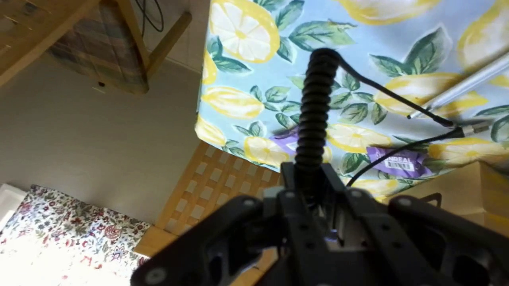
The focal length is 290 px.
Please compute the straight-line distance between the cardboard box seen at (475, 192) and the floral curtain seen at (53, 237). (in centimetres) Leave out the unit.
119.0
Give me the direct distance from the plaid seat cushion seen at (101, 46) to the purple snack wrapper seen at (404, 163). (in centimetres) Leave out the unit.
83.8
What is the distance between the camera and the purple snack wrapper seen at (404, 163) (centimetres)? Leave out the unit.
35.3
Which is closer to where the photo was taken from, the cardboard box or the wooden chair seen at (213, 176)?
cardboard box
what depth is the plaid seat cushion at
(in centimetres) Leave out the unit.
83.1
